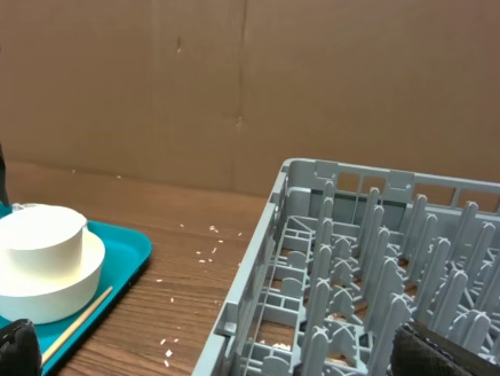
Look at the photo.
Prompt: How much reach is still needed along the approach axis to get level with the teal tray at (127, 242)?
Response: 341 mm

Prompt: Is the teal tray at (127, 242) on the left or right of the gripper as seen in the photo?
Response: Left

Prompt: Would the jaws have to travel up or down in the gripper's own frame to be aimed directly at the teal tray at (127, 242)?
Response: Down

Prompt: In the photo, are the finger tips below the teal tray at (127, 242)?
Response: Yes

